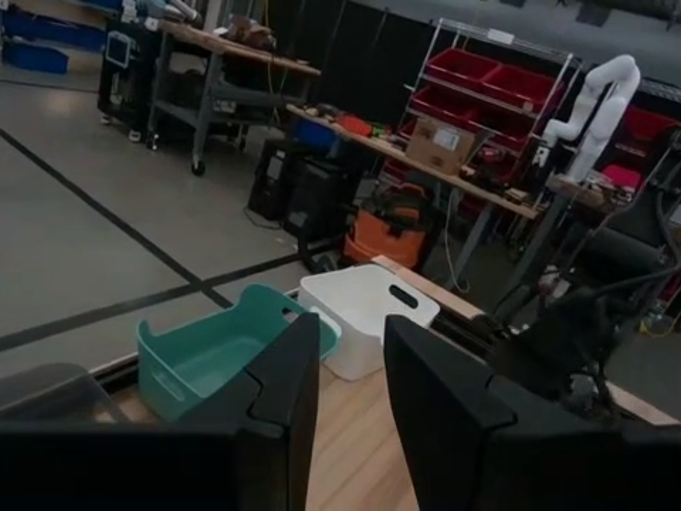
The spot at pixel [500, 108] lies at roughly 3.8m from the camera.
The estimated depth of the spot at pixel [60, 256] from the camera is 2.1m.
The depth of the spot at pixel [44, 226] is 2.2m.
